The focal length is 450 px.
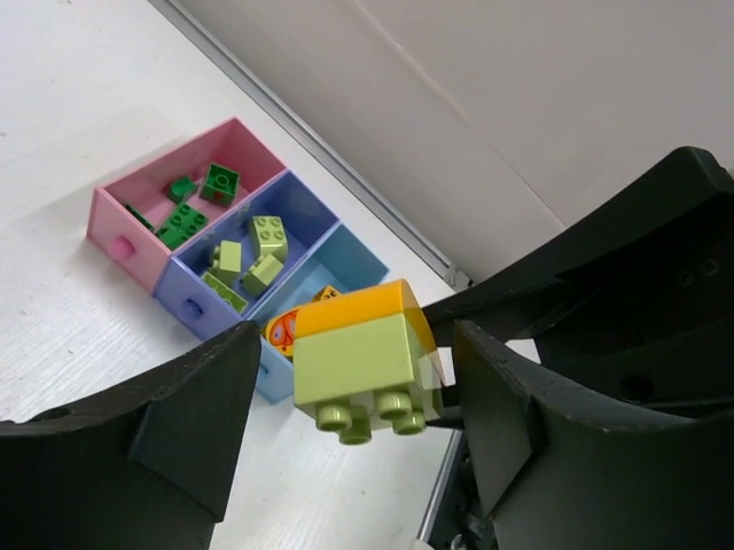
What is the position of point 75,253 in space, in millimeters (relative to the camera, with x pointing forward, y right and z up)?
(373, -248, 23)

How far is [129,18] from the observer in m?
0.519

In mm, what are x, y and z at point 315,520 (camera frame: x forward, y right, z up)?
(392, -48, -210)

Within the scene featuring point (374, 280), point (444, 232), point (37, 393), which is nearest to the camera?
point (37, 393)

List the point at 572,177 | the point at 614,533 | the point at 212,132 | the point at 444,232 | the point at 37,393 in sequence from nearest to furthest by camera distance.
the point at 614,533
the point at 37,393
the point at 212,132
the point at 572,177
the point at 444,232

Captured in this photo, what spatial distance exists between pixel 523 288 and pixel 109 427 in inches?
5.01

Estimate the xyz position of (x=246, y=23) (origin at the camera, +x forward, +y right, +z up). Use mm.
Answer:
(599, -168, 348)

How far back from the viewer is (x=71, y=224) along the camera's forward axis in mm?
382

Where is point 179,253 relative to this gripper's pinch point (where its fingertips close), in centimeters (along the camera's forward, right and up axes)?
(19.9, -14.3, 3.8)

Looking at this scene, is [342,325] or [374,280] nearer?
[342,325]

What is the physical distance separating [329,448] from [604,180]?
45.4 cm

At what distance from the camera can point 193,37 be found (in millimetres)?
583

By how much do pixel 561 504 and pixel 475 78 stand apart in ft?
1.822

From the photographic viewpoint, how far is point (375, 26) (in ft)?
1.786

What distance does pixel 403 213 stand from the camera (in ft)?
2.248

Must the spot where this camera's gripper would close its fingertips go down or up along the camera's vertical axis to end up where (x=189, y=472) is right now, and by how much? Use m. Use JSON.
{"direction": "down", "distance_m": 0.025}

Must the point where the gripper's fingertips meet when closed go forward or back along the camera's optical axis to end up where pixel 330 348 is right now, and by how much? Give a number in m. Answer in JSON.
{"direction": "back", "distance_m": 0.032}

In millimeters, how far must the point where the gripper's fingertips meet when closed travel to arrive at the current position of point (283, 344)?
273

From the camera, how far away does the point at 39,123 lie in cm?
40.5

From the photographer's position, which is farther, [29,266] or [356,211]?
[356,211]

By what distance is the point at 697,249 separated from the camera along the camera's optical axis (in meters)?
0.137

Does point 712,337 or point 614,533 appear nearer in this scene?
point 614,533

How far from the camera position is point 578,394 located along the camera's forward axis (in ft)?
0.273

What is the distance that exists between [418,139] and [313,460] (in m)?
0.427

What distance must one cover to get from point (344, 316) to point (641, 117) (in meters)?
0.524

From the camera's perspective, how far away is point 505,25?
493 millimetres

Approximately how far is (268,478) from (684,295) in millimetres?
350
